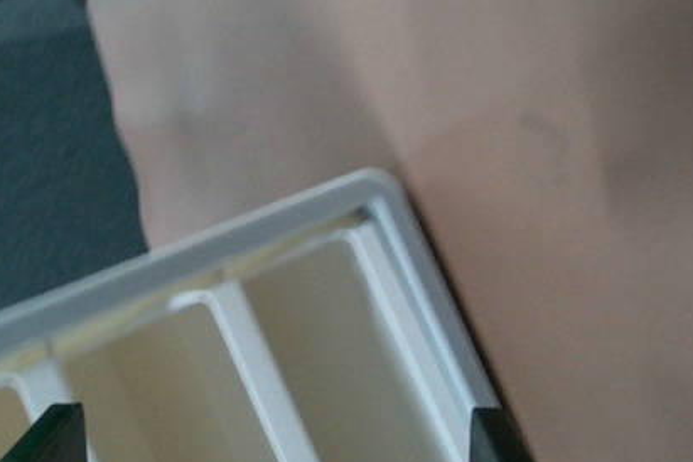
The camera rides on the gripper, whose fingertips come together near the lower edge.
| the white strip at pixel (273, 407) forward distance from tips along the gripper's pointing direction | 0.068 m |
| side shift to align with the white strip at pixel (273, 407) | left: 0.006 m |
